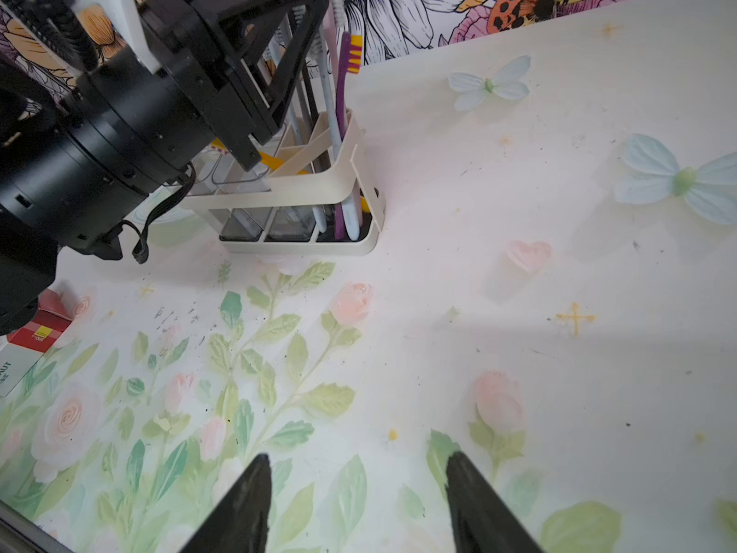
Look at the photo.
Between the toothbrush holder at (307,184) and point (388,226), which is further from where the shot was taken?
Point (388,226)

